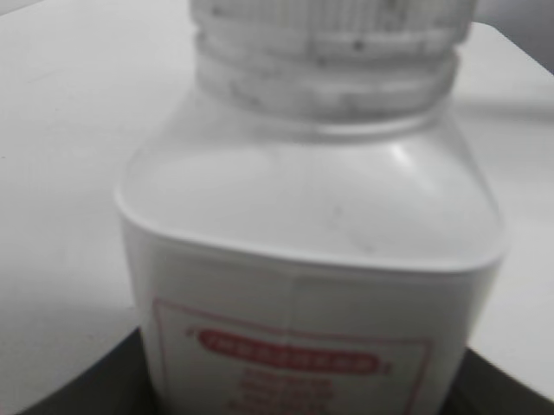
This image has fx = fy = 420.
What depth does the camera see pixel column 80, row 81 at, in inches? Around 12.5 inches.
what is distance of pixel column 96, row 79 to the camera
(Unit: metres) 0.321 metres from the camera.
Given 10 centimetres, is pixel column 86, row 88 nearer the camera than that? nope
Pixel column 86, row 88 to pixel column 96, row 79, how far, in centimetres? roughly 1.8 centimetres
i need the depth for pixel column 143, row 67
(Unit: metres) 0.349 metres or so.
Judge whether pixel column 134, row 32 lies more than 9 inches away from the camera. yep
